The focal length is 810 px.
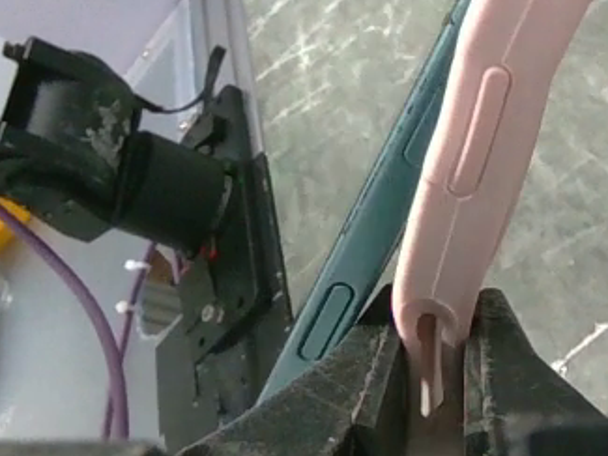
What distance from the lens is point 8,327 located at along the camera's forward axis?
2.732 ft

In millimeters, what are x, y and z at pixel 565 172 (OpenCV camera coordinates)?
(105, -22, 314)

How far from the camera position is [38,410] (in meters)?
0.695

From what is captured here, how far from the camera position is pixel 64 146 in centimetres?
45.4

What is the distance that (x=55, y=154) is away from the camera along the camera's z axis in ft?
1.470

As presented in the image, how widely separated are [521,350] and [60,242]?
732 millimetres

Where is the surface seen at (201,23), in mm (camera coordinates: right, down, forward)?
(-82, -172, 707)

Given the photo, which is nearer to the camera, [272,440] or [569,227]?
[272,440]

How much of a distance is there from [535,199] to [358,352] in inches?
9.15

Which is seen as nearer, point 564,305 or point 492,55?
point 492,55

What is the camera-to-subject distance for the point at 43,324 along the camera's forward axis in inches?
29.79

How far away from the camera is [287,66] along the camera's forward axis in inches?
21.67

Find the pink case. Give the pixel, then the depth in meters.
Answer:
(550,0), 0.084 meters

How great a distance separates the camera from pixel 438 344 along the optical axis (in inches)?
4.50

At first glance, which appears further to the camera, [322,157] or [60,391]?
[60,391]

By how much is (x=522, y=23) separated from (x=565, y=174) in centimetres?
24.1

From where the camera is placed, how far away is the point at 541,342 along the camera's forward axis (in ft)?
0.973

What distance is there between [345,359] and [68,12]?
2.344 feet
